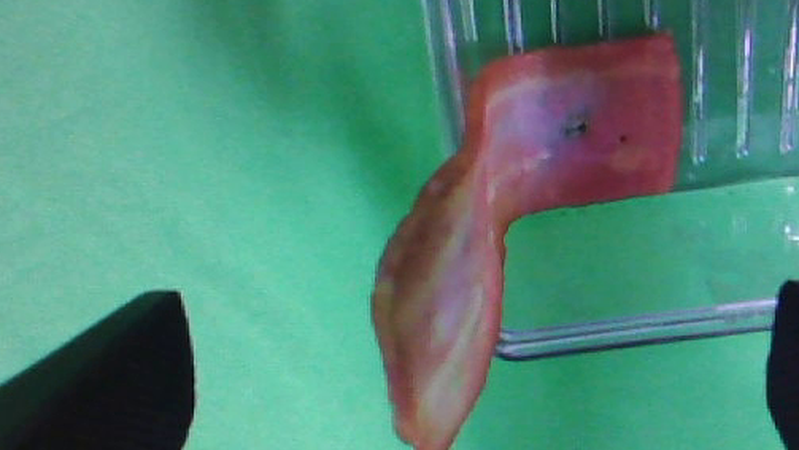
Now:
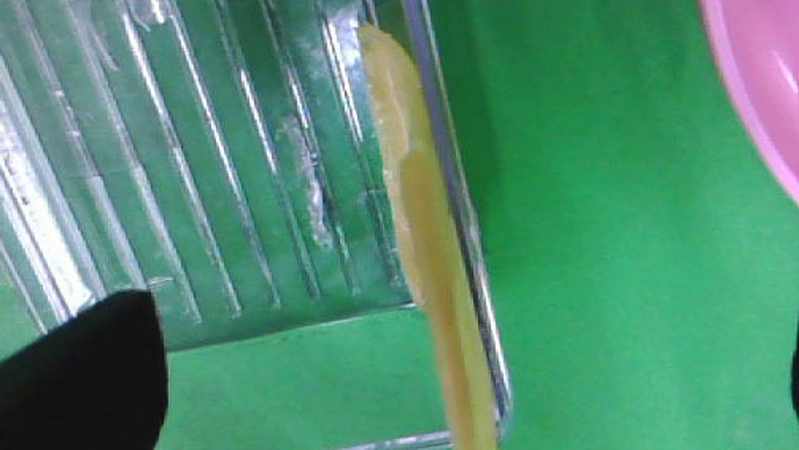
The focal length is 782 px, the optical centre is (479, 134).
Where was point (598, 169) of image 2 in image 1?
out of view
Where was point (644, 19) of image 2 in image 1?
out of view
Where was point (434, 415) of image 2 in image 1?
out of view
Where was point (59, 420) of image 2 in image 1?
on the gripper
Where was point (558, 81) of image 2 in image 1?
out of view
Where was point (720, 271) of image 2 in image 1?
out of view
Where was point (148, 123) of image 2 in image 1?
out of view
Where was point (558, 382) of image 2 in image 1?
out of view
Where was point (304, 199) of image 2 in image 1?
out of view
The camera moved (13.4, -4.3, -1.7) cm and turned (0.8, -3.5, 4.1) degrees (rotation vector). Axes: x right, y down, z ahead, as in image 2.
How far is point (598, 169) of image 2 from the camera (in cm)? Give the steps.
Match in image 1: out of view, so can't triangulate
Depth ~ 20.1 cm
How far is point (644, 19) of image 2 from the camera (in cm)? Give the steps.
Match in image 1: out of view, so can't triangulate
Depth ~ 18.6 cm
